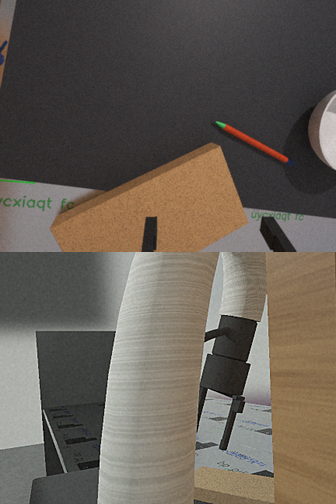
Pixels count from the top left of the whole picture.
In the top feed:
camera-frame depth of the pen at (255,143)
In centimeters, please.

28.0 cm

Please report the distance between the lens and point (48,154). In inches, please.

9.2 in

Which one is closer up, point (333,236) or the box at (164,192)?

the box at (164,192)

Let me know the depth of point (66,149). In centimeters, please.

23.7 cm

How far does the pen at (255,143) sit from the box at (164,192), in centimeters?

13.1 cm

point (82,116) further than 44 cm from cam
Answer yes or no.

no

